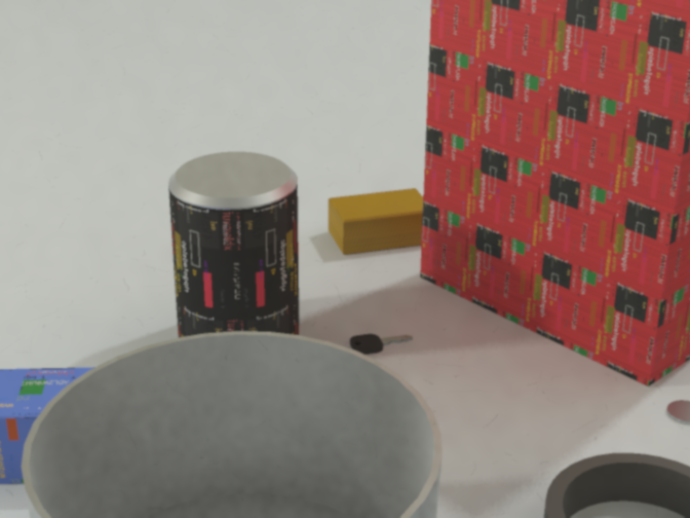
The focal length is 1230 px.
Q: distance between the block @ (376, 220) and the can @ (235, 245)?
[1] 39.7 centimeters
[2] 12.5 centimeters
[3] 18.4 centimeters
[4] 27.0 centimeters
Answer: [3]
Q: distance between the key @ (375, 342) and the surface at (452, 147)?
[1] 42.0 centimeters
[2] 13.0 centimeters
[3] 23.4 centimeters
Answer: [2]
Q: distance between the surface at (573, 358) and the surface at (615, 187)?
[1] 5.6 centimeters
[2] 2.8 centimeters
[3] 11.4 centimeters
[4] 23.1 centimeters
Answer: [3]
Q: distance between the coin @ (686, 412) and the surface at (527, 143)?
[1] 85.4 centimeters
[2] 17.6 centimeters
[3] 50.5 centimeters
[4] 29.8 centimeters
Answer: [2]
